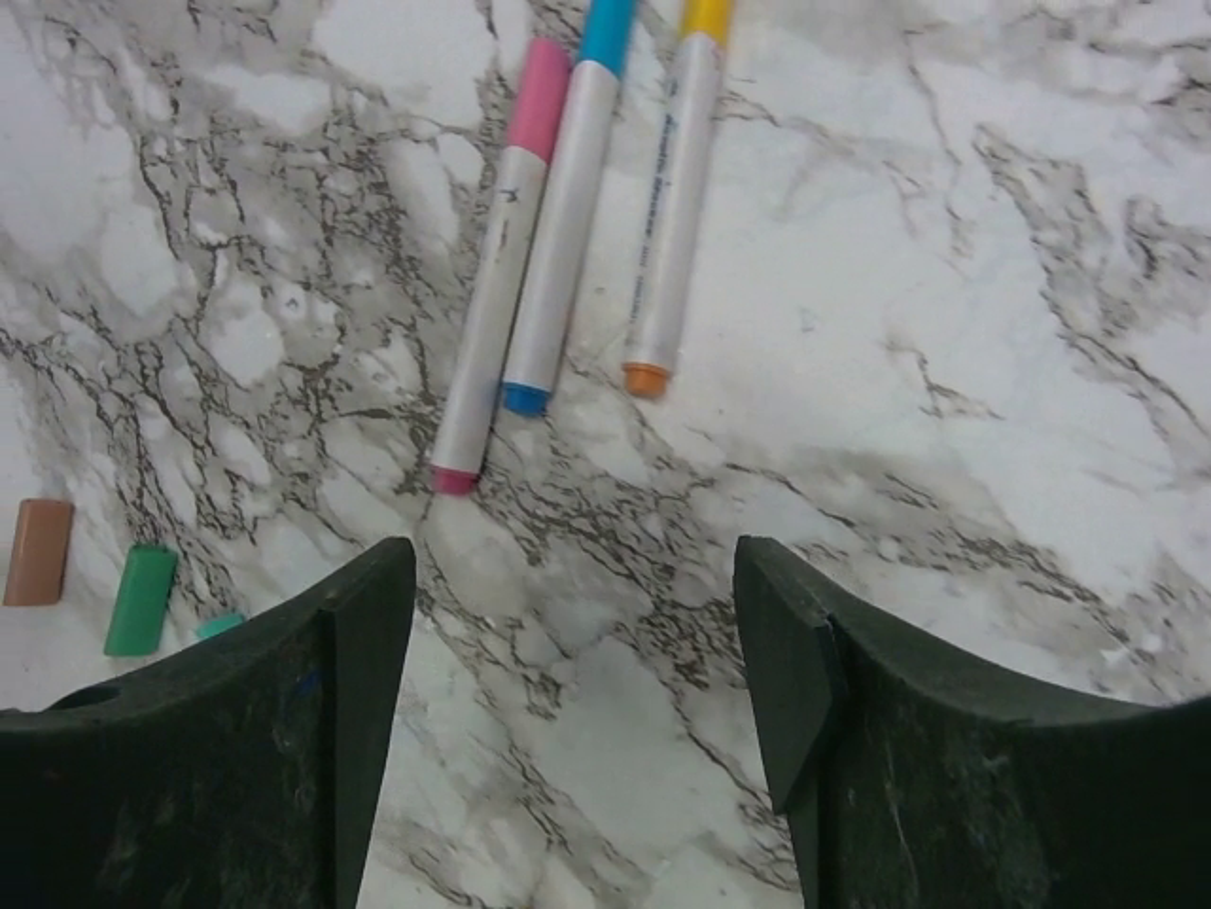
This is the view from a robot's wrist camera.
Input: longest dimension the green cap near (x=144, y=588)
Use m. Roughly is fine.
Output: 0.03 meters
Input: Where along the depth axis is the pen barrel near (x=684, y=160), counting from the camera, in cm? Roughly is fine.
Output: 19 centimeters
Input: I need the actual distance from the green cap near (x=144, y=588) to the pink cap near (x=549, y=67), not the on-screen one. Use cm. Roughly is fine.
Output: 18 centimeters
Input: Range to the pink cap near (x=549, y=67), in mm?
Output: 197 millimeters
